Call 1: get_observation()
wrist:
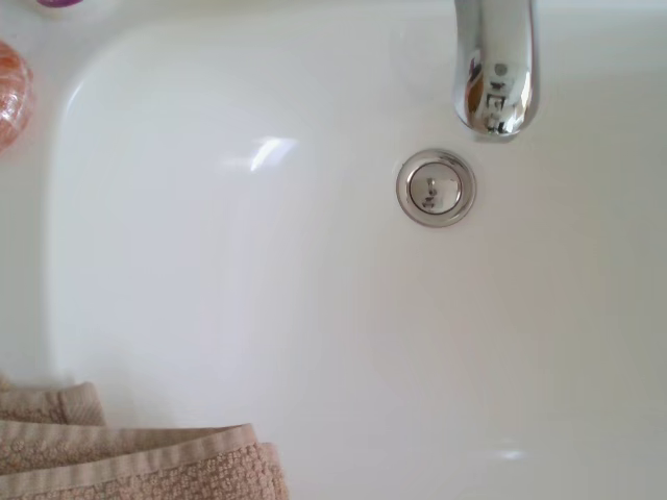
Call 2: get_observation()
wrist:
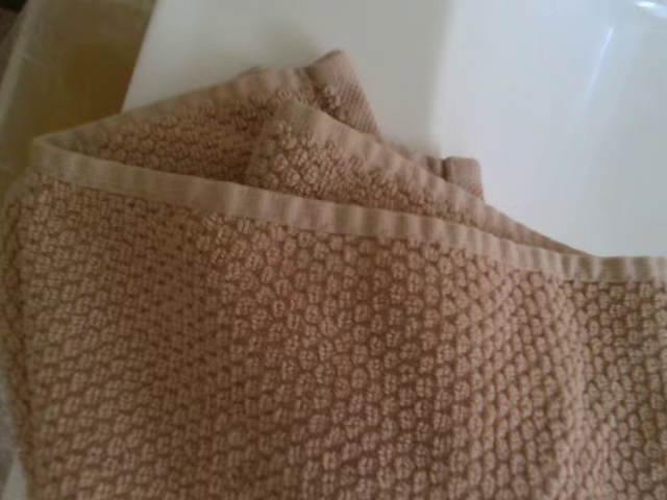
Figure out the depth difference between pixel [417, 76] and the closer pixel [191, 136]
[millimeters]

38 millimeters

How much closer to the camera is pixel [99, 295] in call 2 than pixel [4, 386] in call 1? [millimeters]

118 millimeters

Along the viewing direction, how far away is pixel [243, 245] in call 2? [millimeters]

170 millimeters

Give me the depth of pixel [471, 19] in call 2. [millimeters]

250 millimeters

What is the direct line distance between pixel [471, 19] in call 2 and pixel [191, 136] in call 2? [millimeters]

124 millimeters

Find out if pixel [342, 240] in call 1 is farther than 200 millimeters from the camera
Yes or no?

yes

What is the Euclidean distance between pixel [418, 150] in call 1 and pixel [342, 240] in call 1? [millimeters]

79 millimeters

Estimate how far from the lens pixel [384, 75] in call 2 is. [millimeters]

234 millimeters

